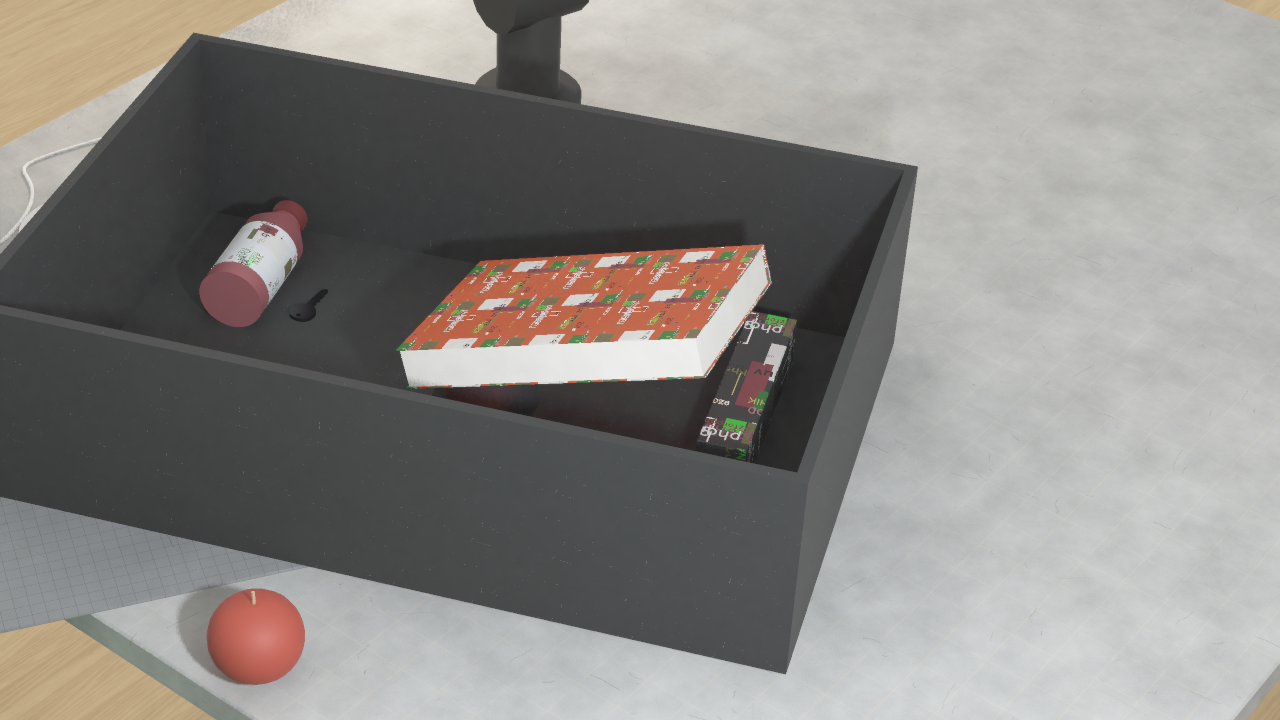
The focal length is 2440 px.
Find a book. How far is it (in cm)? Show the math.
Pixel: (588, 318)
Edges: (416, 329), (751, 310)
Size in pixels = √((751 − 416)² + (329 − 310)²) = 336 px
True size ≈ 24.5 cm
Distance from the camera = focal length × true size ÷ size in pixels = 2440 × 24.5 ÷ 336 = 177.9 cm
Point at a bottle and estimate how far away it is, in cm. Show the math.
Pixel: (254, 265)
Edges: (231, 242), (283, 281)
Size in pixels = √((283 − 231)² + (281 − 242)²) = 65 px
True size ≈ 5.1 cm
Distance from the camera = focal length × true size ÷ size in pixels = 2440 × 5.1 ÷ 65 = 191.4 cm
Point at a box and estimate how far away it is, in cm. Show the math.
Pixel: (749, 389)
Edges: (723, 376), (778, 397)
Size in pixels = √((778 − 723)² + (397 − 376)²) = 59 px
True size ≈ 4.5 cm
Distance from the camera = focal length × true size ÷ size in pixels = 2440 × 4.5 ÷ 59 = 186.1 cm
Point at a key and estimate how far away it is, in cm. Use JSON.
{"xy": [307, 308], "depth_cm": 197.1}
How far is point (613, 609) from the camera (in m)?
1.679
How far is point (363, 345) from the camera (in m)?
1.941
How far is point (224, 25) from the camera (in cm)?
414.9
